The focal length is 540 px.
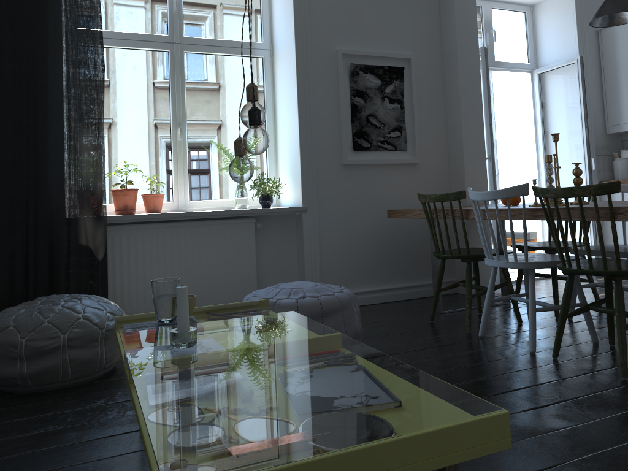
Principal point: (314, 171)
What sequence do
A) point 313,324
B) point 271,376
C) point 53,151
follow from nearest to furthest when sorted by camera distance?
point 53,151, point 313,324, point 271,376

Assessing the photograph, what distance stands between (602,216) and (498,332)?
1074 mm

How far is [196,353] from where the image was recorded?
8.16 metres

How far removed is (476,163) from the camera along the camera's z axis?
438cm

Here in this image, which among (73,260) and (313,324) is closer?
(73,260)

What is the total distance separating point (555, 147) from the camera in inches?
120

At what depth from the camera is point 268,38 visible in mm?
4470

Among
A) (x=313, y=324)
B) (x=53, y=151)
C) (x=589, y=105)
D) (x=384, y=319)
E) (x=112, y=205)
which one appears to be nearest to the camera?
(x=53, y=151)

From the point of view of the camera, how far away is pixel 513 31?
1493cm

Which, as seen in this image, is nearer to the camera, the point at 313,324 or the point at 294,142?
the point at 294,142

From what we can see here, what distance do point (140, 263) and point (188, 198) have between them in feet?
2.42

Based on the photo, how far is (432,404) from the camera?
7.82m

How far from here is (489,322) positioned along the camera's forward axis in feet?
11.1

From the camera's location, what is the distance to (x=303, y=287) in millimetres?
2640

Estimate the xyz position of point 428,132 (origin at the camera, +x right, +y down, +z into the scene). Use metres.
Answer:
(0.95, -0.32, 4.45)

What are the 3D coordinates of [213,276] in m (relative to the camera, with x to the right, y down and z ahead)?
(-0.69, 0.73, 3.70)

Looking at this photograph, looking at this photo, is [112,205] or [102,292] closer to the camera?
[102,292]

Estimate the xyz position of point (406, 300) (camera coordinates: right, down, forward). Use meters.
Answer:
(0.72, 1.01, 4.24)

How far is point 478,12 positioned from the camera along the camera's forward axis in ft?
85.0

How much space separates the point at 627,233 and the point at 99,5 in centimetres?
476

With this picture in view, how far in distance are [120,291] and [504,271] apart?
2.42 m

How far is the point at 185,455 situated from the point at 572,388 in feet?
27.6

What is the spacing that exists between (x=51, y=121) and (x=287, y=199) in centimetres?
176
